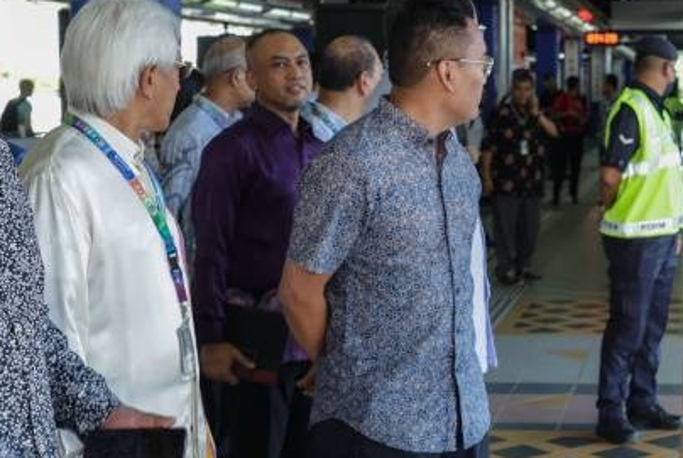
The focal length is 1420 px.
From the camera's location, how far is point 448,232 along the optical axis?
10.5 feet

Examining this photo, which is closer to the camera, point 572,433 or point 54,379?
point 54,379

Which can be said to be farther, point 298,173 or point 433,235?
point 298,173

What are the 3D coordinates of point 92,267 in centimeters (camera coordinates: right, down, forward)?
(-48, 8, 277)

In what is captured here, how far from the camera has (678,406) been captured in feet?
23.3

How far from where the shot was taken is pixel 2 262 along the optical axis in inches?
85.8

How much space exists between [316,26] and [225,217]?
10846 mm

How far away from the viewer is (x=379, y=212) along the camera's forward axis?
308cm

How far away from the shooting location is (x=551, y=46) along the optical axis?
3078 centimetres

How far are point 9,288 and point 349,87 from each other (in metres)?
2.27

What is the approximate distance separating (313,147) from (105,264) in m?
1.53

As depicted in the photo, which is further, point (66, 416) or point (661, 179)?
point (661, 179)

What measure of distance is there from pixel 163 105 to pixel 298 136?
130cm

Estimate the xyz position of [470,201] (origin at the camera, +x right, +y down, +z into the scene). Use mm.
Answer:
(304, -63, 3322)

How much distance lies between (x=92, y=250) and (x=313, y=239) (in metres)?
0.53

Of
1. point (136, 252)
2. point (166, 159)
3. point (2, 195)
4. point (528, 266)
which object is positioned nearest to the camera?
point (2, 195)

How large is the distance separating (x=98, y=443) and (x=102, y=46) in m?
0.83

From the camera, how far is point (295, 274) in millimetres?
3138

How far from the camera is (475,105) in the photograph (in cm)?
324

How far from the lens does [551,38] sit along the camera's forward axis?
101 feet

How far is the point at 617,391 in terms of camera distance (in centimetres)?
647

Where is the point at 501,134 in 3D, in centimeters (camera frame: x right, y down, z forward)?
(132, -78, 1168)

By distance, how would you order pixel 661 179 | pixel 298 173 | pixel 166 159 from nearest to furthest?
pixel 298 173, pixel 166 159, pixel 661 179
